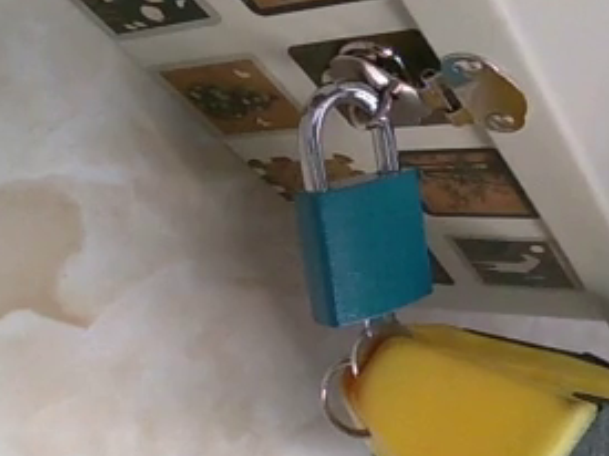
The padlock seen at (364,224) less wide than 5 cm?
Yes
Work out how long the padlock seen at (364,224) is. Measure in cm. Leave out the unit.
4.2
